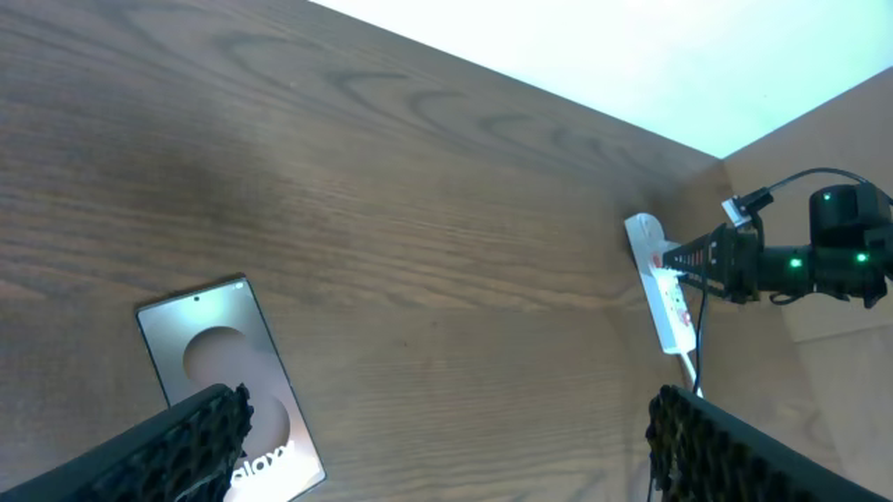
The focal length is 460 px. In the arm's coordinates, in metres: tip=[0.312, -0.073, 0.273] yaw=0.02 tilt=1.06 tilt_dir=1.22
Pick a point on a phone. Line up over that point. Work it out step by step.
Phone: pixel (203, 325)
Spot straight below the gripper: (222, 462)
Error right in the picture ≈ -0.034 m
Error up in the picture ≈ 0.088 m
Picture right, in the arm's axes = (cos(yaw), sin(yaw)) = (cos(0.02), sin(0.02)) = (1.000, 0.020)
Picture up, in the arm's axes = (-sin(yaw), cos(yaw)) = (-0.020, 1.000)
Move = error right * picture right + error up * picture up = -0.034 * (1.000, 0.020) + 0.088 * (-0.020, 1.000) = (-0.036, 0.087) m
Goal = tip + move = (0.312, -0.073) + (-0.036, 0.087) = (0.276, 0.014) m
Distance to move = sqrt((-0.036)^2 + 0.087^2) = 0.094 m
Lined up already (within 0.02 m)? 0.094 >= 0.02, so no
